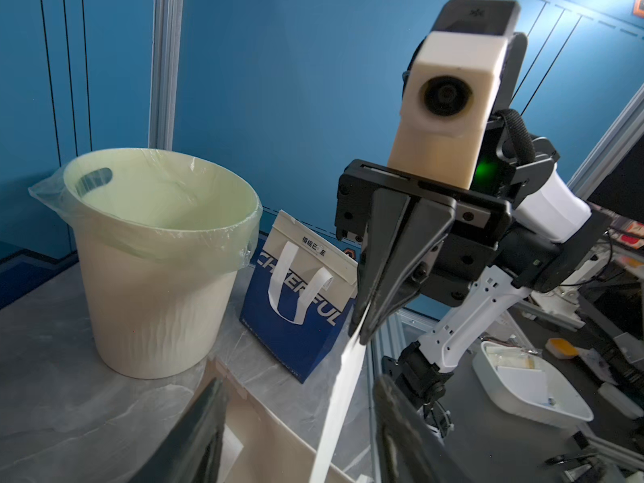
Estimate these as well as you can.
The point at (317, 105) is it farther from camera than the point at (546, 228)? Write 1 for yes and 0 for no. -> 1
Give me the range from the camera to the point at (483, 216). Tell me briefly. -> Close to 17 centimeters.
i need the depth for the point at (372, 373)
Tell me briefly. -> Somewhere near 64 centimeters.
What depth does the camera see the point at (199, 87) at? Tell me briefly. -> Roughly 67 centimeters from the viewpoint.
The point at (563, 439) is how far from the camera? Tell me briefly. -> Depth: 70 centimeters.
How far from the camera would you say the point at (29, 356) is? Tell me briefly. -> That's 40 centimeters.
